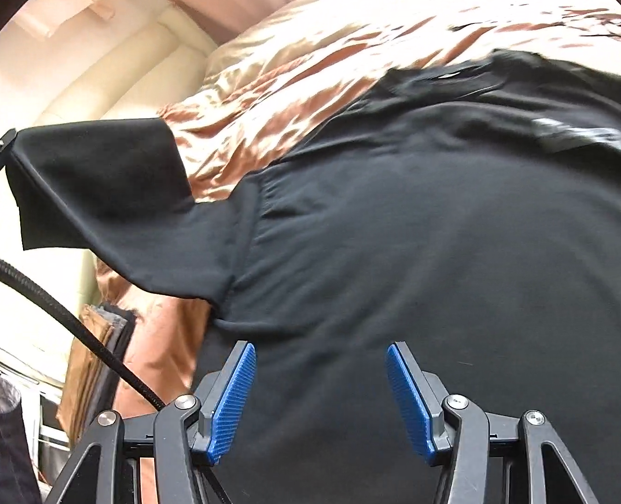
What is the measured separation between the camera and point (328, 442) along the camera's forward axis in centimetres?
15.7

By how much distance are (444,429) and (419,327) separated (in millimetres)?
109

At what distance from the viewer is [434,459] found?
0.057 m

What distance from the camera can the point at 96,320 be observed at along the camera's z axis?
47.9 centimetres

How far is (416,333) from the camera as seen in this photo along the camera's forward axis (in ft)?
0.549

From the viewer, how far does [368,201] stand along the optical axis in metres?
0.257

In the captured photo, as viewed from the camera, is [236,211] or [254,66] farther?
[254,66]

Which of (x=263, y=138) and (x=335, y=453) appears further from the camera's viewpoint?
(x=263, y=138)

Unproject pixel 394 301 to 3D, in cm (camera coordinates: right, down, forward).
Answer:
(5.6, 3.2, 18.9)

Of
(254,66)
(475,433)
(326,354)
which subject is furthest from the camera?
(254,66)

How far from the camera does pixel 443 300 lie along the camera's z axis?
16.9 centimetres

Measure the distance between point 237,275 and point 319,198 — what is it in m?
0.117

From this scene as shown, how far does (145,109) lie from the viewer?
3.202 ft

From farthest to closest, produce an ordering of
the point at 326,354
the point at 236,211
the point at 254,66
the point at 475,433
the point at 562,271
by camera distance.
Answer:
the point at 254,66, the point at 236,211, the point at 326,354, the point at 562,271, the point at 475,433

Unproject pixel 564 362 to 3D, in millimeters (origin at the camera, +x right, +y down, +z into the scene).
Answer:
(134, 55, 104)

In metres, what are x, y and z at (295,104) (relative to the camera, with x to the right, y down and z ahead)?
(-0.026, -0.240, 0.435)

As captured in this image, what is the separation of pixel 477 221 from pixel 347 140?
19.9cm

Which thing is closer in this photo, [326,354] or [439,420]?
[439,420]

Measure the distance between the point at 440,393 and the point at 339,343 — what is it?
0.399 ft

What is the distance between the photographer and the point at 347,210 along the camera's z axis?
0.266m

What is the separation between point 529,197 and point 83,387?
628 mm

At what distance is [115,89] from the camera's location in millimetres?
887

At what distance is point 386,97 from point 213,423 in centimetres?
36.0
